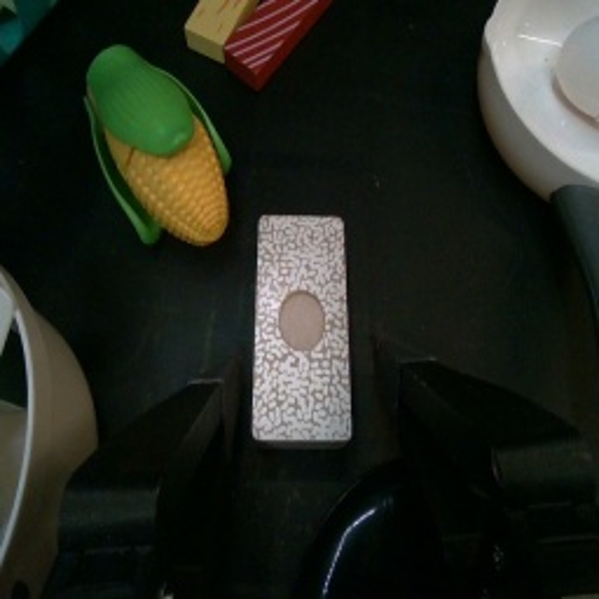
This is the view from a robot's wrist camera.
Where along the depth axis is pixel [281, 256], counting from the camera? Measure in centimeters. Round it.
Around 15 centimeters
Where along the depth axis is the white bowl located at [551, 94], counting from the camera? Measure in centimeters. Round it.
Around 21 centimeters
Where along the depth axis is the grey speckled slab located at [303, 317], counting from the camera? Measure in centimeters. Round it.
Around 14 centimeters
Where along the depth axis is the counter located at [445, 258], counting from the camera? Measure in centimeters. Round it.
Around 18 centimeters
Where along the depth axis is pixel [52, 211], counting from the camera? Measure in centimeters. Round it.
Around 18 centimeters
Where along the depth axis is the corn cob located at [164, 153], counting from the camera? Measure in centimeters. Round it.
Around 14 centimeters
